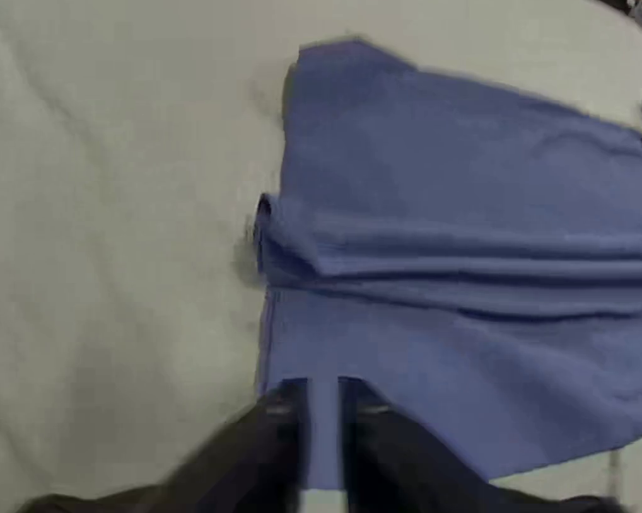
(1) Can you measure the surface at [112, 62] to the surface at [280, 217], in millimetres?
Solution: 198 mm.
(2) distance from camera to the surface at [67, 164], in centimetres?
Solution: 17.8 cm.
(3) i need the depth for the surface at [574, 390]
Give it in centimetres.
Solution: 14.8 cm.
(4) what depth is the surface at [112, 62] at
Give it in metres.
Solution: 0.220 m.
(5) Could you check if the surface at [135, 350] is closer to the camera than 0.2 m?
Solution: Yes.
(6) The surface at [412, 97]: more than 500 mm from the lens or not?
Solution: No.
